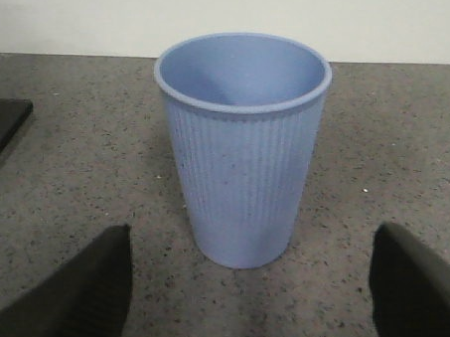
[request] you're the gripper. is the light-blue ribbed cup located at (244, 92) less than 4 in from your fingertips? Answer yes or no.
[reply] No.
